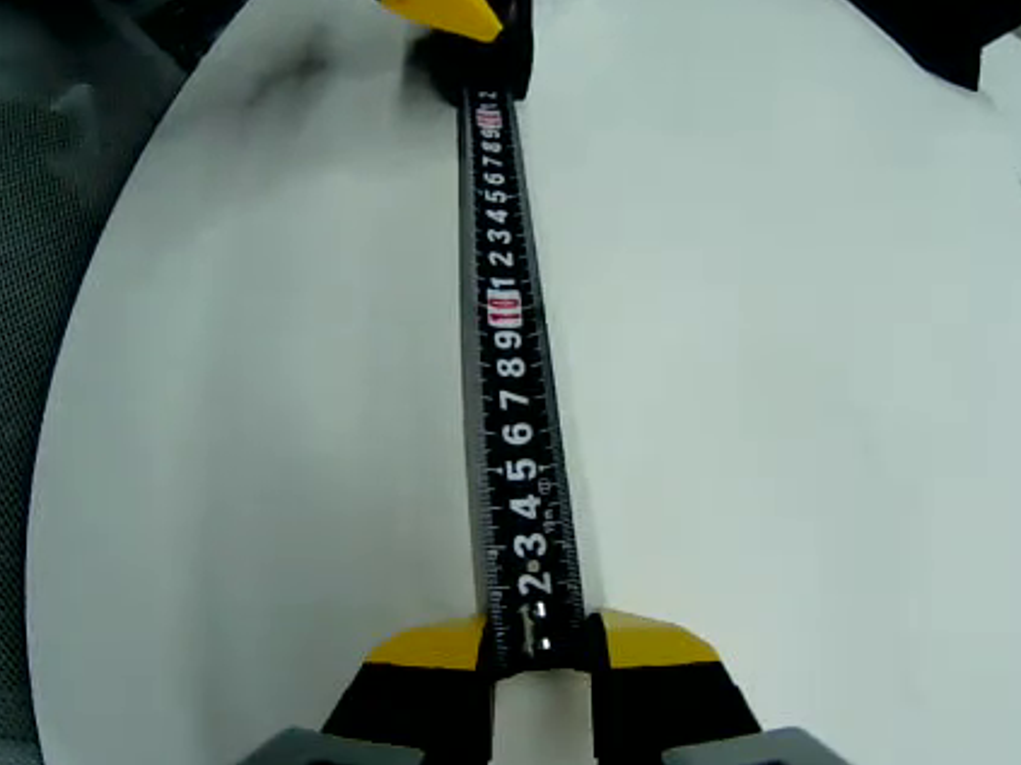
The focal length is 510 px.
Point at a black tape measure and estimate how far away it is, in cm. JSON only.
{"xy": [524, 536], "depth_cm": 12.0}
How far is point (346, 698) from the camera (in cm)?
7.2
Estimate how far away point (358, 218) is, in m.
0.189
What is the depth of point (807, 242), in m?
0.182
